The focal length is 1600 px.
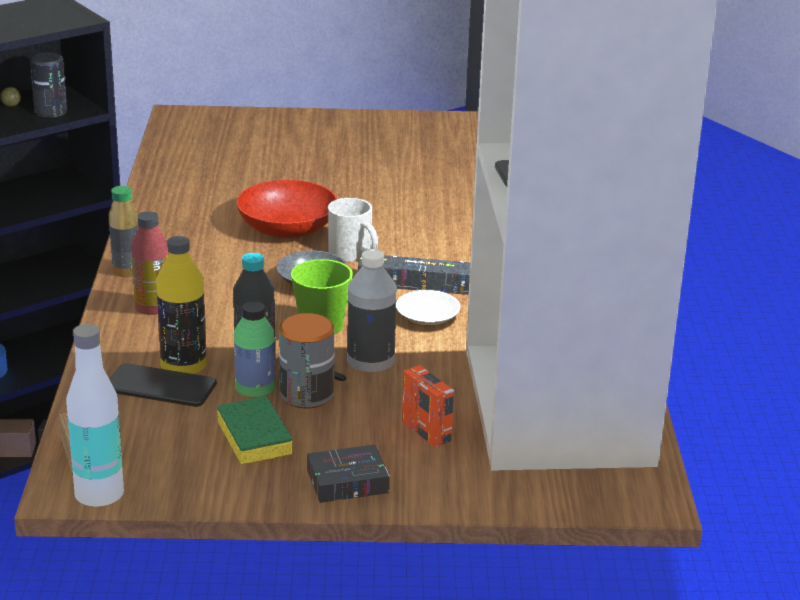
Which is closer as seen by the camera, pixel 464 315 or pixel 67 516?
pixel 67 516

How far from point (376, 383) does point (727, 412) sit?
1.859 meters

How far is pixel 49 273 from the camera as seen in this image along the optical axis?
3.544 m

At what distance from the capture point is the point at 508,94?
2.095m

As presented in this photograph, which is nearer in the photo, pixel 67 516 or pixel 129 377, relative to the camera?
pixel 67 516

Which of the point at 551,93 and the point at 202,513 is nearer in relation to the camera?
the point at 551,93

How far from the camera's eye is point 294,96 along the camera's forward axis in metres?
5.082

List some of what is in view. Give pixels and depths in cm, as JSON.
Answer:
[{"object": "cup", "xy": [322, 289], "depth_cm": 227.1}, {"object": "can", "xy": [306, 360], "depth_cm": 211.5}]

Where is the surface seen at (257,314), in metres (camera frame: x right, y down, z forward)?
(-0.190, 0.019, 2.131)

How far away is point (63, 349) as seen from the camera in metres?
3.641

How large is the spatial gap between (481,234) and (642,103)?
1.435ft

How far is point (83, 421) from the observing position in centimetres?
189.3

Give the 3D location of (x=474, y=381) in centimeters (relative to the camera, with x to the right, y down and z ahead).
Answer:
(10.3, 11.2, 220.6)

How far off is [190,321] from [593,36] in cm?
72.6

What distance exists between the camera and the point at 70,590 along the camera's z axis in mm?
3231

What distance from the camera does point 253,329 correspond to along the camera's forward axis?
84.09 inches

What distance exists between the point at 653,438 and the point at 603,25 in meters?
0.561

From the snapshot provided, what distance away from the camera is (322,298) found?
2281mm
